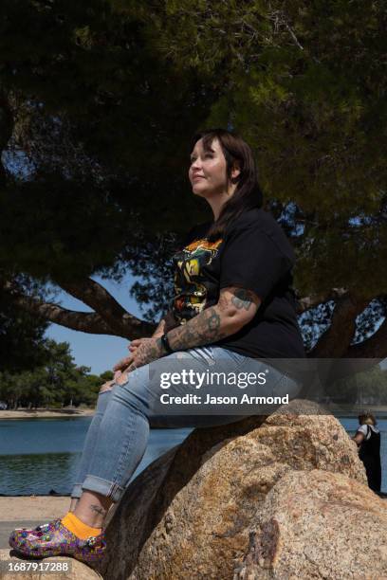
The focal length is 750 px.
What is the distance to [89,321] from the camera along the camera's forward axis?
12.4m

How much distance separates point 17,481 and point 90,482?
2053cm

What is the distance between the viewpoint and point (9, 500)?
10.5 metres

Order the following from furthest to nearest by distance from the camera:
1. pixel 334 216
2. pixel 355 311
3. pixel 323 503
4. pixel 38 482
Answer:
1. pixel 38 482
2. pixel 355 311
3. pixel 334 216
4. pixel 323 503

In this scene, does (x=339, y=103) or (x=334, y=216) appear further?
(x=334, y=216)

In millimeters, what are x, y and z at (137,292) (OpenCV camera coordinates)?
(-982, 41, 13047)

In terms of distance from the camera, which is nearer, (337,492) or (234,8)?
(337,492)

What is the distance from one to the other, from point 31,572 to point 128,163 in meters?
8.29

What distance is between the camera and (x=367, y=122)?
24.2 feet

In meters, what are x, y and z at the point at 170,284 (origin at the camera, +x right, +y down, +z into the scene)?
(-0.40, -0.09, 12.95)

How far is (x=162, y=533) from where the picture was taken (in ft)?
9.72

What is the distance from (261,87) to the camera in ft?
22.0

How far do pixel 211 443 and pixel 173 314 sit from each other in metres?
0.55

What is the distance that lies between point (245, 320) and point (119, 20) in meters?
7.88

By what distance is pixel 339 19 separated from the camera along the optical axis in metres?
7.34

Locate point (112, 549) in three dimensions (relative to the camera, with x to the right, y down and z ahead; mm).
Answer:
(-354, 1134, 3275)

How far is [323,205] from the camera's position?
26.3 feet

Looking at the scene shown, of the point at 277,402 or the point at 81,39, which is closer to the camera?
the point at 277,402

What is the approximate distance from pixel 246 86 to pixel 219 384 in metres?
5.25

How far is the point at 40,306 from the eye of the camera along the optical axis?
1268 cm

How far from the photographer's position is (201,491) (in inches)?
115

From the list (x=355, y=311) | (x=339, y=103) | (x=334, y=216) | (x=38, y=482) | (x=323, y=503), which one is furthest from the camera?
(x=38, y=482)

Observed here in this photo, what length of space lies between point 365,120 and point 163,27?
8.53 feet
